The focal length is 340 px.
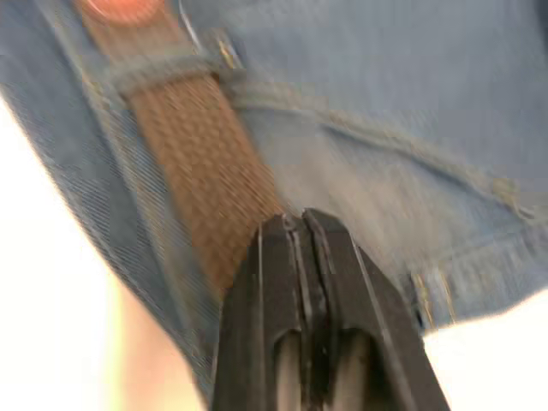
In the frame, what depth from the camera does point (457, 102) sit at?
5.26 inches

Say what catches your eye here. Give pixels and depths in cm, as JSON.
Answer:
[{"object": "woven belt", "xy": [201, 163], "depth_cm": 9.7}]

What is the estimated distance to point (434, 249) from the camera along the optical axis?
0.370 ft

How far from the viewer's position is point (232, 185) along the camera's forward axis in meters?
0.096

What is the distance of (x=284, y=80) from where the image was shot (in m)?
0.124

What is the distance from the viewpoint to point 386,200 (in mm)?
116

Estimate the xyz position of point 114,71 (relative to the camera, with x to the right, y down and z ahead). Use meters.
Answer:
(-0.049, -0.040, 0.103)

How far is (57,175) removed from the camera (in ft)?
0.332

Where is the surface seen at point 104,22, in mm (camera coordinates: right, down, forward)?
(-55, -57, 107)

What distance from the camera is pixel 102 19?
0.108 meters

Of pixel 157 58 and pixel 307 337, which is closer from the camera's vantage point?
pixel 307 337

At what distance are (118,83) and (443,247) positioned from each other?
118 mm

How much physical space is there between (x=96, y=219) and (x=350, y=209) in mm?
80

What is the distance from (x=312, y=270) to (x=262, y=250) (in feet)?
0.035

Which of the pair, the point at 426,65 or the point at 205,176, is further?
the point at 426,65

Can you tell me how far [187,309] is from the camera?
0.291 feet

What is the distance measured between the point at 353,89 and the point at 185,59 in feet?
0.203
